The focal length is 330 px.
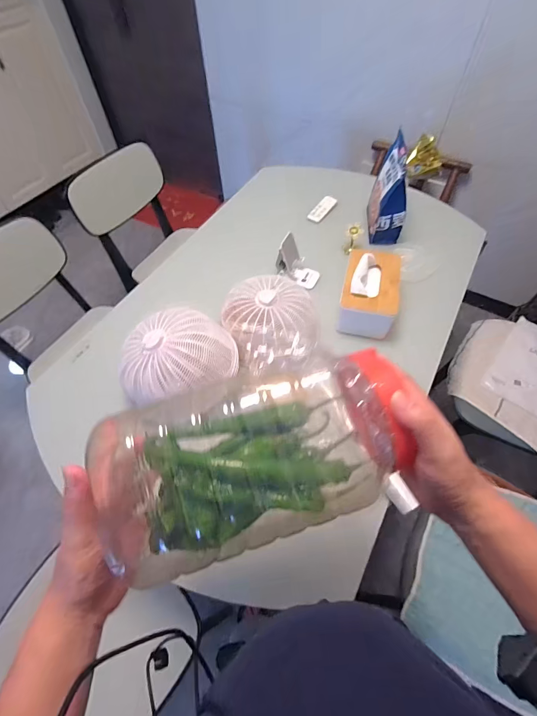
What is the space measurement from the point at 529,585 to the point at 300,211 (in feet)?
3.459

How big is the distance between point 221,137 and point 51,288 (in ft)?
4.484

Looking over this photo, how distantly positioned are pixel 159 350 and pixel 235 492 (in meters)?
0.387

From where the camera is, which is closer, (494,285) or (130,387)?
(130,387)

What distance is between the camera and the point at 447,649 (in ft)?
2.309

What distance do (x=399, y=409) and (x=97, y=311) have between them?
1233 mm

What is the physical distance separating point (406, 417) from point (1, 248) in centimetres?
129.6

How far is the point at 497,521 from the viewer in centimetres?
26.8

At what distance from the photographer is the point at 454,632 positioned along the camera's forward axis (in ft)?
2.373

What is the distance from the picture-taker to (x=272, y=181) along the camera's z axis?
1071 millimetres

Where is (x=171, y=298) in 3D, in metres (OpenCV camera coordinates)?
(-0.293, -0.180, 1.010)

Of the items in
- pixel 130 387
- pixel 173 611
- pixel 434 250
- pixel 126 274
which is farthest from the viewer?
pixel 126 274

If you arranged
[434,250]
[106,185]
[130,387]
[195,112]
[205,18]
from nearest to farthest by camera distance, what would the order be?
[130,387]
[434,250]
[106,185]
[205,18]
[195,112]

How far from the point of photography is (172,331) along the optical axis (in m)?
0.657

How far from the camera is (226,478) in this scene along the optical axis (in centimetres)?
32.5

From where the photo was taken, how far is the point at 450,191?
1.415 metres

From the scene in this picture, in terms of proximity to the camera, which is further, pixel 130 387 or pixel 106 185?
pixel 106 185

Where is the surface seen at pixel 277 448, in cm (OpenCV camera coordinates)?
(1.0, 9.4, 34.7)

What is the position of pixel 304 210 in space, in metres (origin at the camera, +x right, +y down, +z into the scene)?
(0.116, -0.482, 1.090)

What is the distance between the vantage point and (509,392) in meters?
1.072

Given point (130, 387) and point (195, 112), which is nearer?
point (130, 387)

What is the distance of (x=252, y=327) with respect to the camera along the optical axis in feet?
2.409

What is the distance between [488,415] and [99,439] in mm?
1097
